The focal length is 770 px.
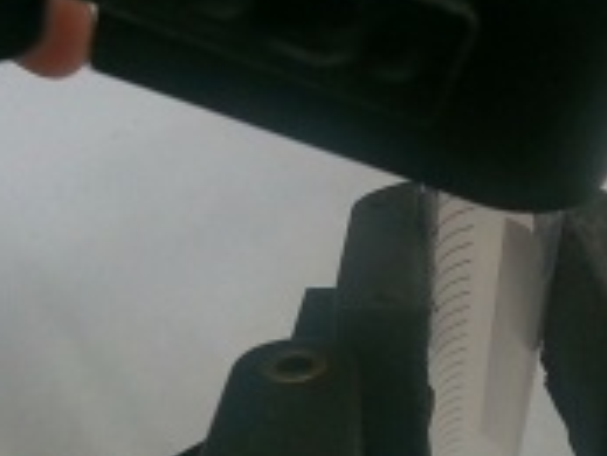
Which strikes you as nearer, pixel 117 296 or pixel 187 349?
pixel 187 349

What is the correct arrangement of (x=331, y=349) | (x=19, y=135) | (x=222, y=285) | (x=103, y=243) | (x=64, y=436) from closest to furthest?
(x=331, y=349)
(x=64, y=436)
(x=222, y=285)
(x=103, y=243)
(x=19, y=135)

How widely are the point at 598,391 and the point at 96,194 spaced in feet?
0.775

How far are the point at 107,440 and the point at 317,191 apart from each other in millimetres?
106

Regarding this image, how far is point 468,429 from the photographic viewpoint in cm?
9.9

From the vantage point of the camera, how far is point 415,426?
0.078 metres

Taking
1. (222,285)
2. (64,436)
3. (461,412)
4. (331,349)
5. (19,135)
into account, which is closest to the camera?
(331,349)

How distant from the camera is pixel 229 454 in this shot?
0.063 meters

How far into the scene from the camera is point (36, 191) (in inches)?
11.58

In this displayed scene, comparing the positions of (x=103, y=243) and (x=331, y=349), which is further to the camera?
(x=103, y=243)

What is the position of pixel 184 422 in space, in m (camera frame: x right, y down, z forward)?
(-0.031, 0.053, 0.211)

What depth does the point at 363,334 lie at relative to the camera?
7.7 centimetres

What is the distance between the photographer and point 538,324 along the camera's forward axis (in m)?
0.090

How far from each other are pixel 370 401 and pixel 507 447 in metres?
0.035

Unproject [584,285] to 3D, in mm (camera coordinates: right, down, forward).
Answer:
(31, 6, 79)

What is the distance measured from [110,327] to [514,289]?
17.7cm

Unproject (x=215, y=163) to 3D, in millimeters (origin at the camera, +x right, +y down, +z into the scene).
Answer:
(-30, -23, 289)

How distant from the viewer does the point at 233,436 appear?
65mm

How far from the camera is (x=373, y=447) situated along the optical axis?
0.258ft

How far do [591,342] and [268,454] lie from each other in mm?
37

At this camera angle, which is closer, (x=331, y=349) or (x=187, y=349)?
(x=331, y=349)

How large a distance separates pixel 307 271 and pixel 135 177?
0.084 m

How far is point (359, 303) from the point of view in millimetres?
77
